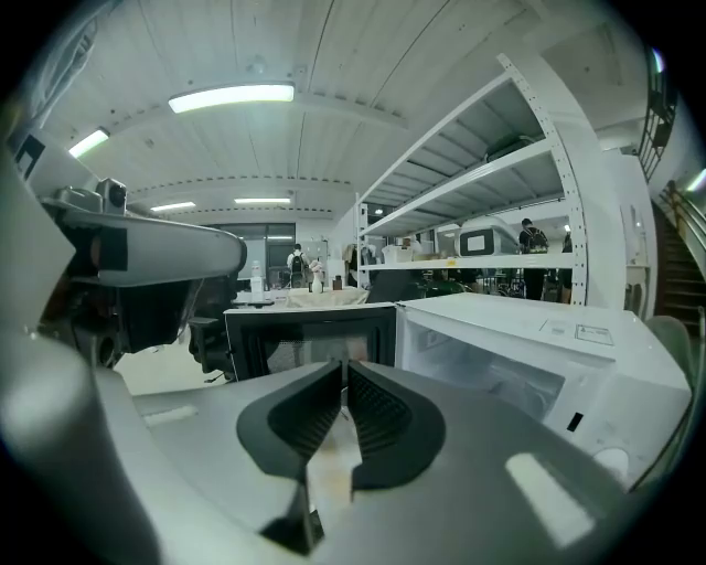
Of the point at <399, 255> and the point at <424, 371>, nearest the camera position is the point at <424, 371>.
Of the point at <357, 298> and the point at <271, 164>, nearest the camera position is the point at <357, 298>.
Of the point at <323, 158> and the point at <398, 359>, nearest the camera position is the point at <398, 359>.
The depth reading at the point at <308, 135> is 1.84 m.
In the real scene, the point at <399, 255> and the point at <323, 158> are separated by 2.12 m, point to point.
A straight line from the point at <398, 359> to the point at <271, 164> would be 3.36 m long.
